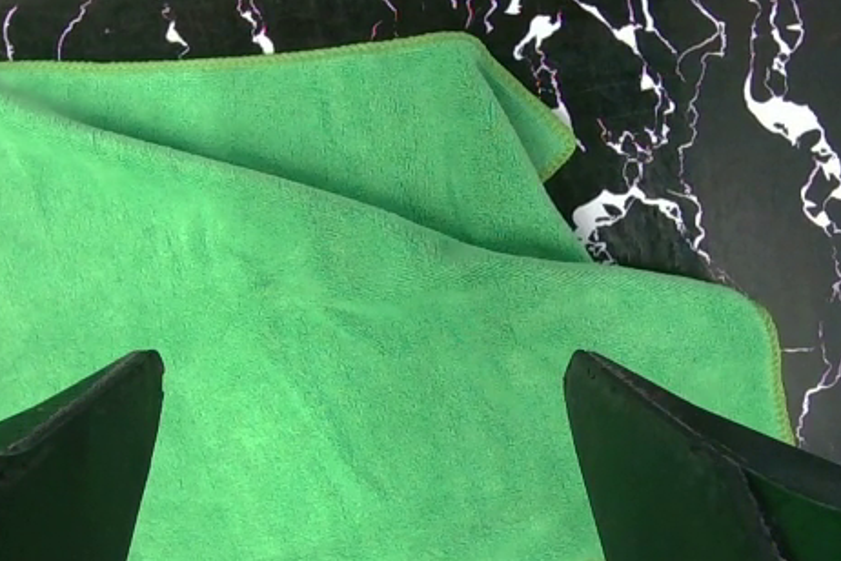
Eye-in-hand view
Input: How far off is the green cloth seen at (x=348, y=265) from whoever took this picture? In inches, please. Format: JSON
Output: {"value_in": 12.2}
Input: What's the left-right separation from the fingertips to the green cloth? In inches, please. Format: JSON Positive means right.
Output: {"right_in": -0.3}
